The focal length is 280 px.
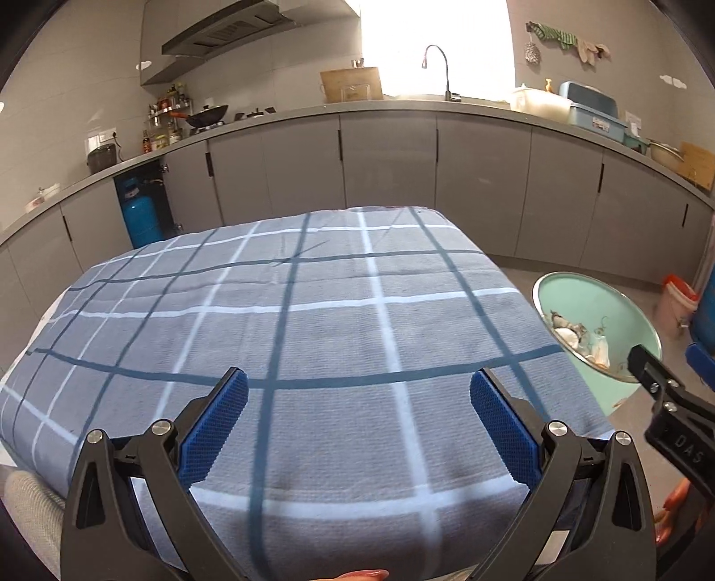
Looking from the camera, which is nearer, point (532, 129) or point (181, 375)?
point (181, 375)

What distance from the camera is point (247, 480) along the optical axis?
0.469 feet

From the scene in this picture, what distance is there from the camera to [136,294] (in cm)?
34.8

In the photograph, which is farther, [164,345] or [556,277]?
[556,277]

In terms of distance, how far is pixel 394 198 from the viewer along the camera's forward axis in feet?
4.01

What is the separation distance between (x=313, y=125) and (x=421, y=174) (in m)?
0.55

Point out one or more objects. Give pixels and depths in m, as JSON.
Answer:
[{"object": "basin", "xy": [581, 286], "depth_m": 0.326}, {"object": "blue checked tablecloth", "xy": [313, 313], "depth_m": 0.292}]

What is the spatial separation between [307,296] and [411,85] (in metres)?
1.62

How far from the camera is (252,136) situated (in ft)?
3.89

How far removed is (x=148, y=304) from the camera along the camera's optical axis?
1.057 ft

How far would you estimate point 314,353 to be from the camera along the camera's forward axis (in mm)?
245

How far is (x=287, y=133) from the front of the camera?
3.763ft

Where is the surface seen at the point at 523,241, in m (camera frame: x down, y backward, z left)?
(-0.256, -1.150, -0.800)

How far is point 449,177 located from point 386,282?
0.98m

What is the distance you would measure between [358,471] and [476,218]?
124.2 cm

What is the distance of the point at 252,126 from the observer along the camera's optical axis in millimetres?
1156

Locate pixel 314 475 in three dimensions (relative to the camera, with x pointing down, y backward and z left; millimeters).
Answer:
(118, -150, 28)

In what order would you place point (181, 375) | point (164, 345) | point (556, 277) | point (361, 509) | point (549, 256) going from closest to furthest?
point (361, 509), point (181, 375), point (164, 345), point (556, 277), point (549, 256)
